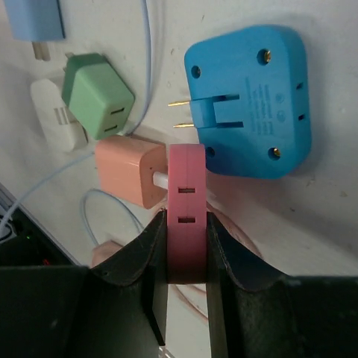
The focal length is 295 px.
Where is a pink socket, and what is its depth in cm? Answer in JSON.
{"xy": [188, 187], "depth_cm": 13.2}
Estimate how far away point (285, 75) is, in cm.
11.0
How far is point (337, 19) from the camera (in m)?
0.106
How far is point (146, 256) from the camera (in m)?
0.089
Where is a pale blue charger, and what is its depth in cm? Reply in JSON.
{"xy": [34, 16], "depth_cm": 20.5}
